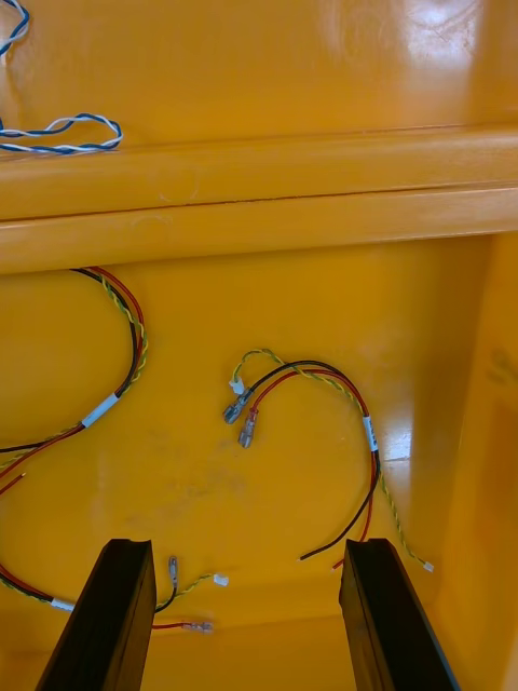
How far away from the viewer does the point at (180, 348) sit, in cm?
21.0

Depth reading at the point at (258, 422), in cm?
22.9

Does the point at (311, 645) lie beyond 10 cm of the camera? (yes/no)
yes

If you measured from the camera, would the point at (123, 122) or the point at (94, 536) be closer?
point at (123, 122)

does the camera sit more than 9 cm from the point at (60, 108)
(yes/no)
yes

